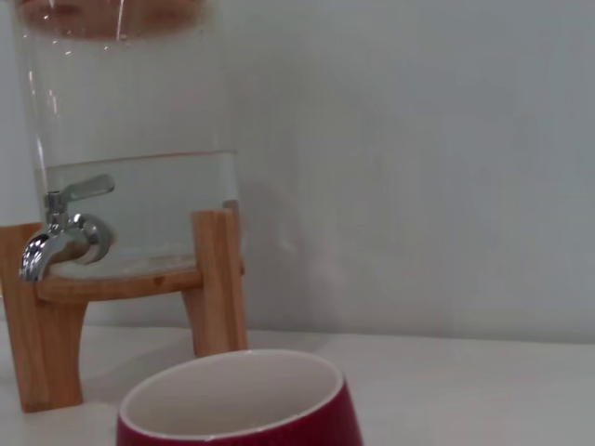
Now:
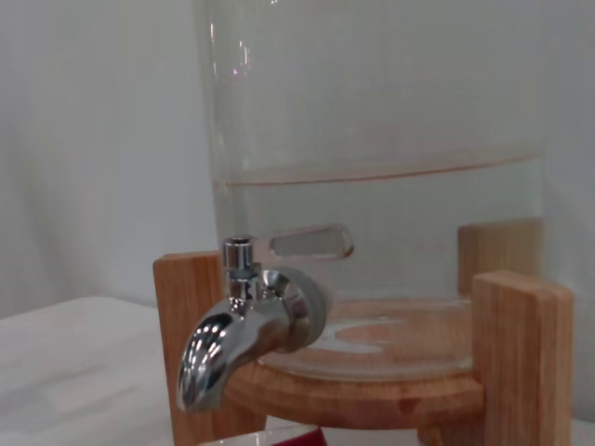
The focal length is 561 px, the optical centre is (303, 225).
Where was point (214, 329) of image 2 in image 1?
[37, 243]
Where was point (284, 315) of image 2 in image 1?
[83, 237]
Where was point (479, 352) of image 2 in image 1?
[196, 251]
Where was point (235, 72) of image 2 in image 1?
[47, 102]
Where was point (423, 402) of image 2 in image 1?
[167, 278]
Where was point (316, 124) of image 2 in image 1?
[99, 131]
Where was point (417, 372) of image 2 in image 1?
[165, 267]
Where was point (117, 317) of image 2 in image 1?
out of view
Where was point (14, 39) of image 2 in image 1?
out of view
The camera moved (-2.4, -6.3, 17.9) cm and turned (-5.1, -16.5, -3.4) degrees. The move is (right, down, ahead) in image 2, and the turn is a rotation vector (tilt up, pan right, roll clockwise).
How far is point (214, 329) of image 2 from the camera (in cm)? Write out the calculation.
Match in image 1: (37, 243)
Lens distortion: small
Without the rotation = (37, 243) rotated by (5.1, 16.5, 3.4) degrees = (216, 183)
Parallax in y = 183 - 329 = -146 px
Pixels from centre = 183 - 225 = -42 px
Depth = (focal length × move down - pixels from centre × move ahead) / parallax = (561 × (-6.3) - (-42) × 17.9) / (-146) = (-3534.3 - (-751.8)) / (-146) = -2782.5 / (-146) = 19.1 cm
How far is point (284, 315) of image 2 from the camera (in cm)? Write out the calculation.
Match in image 1: (83, 237)
Lens distortion: small
Without the rotation = (83, 237) rotated by (5.1, 16.5, 3.4) degrees = (256, 180)
Parallax in y = 180 - 315 = -135 px
Pixels from centre = 180 - 225 = -45 px
Depth = (focal length × move down - pixels from centre × move ahead) / parallax = (561 × (-6.3) - (-45) × 17.9) / (-135) = (-3534.3 - (-805.5)) / (-135) = -2728.8 / (-135) = 20.2 cm
